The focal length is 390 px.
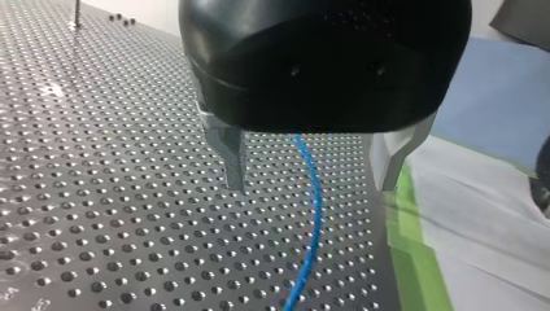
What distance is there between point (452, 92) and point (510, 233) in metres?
0.580

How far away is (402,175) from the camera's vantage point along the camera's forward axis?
0.557 m

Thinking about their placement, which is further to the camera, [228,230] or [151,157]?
[151,157]

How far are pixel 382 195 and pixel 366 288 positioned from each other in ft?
0.585

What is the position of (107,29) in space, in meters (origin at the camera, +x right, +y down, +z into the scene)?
(-0.309, -0.249, 0.709)

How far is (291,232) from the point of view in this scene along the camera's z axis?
14.23 inches

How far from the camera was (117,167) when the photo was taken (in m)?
0.365

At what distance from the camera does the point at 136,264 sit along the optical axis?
10.86 inches

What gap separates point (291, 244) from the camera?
347mm

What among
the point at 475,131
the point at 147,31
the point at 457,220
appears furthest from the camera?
the point at 475,131

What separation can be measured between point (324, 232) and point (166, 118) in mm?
243

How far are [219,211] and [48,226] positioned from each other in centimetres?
13.3

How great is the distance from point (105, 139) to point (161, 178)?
0.079m

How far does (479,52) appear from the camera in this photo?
3.653 ft

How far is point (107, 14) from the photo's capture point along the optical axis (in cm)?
78.9

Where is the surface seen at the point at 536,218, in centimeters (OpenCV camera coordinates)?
(42.0, 8.3, 64.7)

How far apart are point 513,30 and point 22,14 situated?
1.279m

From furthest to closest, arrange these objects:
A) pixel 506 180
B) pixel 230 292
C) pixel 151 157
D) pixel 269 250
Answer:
pixel 506 180, pixel 151 157, pixel 269 250, pixel 230 292

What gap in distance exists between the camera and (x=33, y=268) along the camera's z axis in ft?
0.819

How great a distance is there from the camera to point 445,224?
0.477 m

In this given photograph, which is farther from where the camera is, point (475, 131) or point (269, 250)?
point (475, 131)

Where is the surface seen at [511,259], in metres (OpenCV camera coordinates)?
(0.270, 0.107, 0.459)

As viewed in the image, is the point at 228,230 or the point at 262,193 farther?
the point at 262,193
